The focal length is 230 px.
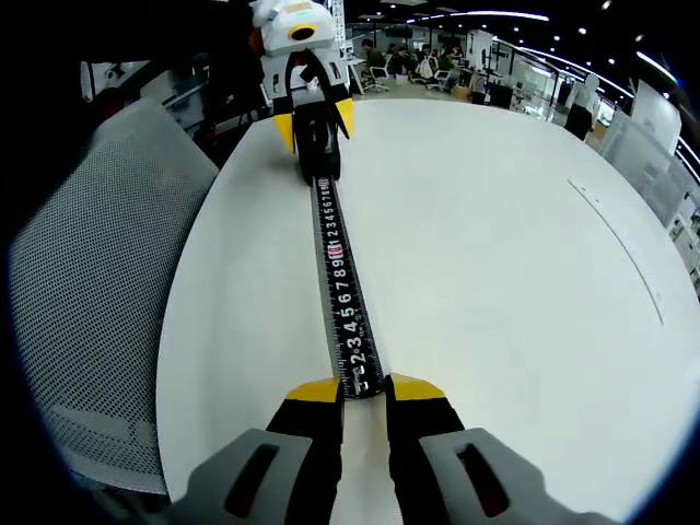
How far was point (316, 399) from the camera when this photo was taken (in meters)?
0.081

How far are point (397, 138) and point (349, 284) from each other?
0.928 ft

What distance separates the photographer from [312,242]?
194mm

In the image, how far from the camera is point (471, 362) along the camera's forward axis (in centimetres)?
12.5

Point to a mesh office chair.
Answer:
[109,273]

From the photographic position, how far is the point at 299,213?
0.219 m

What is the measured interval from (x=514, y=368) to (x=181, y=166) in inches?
17.48

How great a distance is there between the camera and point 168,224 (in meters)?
0.219

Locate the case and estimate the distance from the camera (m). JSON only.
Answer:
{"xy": [315, 142], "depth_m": 0.215}

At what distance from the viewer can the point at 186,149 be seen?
248 mm

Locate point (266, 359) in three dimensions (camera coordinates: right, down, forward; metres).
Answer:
(-0.060, 0.059, 0.135)

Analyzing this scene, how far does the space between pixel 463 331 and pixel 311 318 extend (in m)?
0.102

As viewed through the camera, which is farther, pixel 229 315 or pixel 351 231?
pixel 351 231

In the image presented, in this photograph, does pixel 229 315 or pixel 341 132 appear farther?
pixel 341 132

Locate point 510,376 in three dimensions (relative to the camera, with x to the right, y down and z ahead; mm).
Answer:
(99, 70, 115)

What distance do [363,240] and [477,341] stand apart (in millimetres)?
118

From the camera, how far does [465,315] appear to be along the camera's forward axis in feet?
0.477

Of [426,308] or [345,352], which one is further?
[426,308]

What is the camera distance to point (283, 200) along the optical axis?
236mm
